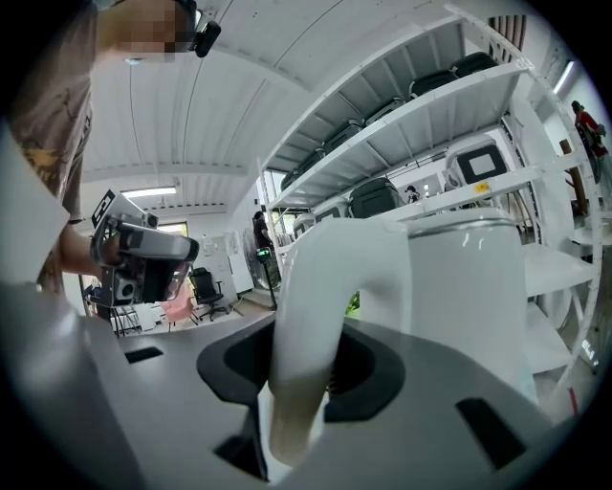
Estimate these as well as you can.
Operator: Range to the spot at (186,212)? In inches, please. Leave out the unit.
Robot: 130.3
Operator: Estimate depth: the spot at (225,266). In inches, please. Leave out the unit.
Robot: 138.7
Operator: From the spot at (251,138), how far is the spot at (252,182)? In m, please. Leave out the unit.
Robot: 1.051
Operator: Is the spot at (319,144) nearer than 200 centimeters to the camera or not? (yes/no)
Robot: yes
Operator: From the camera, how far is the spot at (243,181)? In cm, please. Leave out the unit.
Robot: 296.5
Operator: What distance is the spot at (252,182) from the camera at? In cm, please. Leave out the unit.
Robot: 292.5
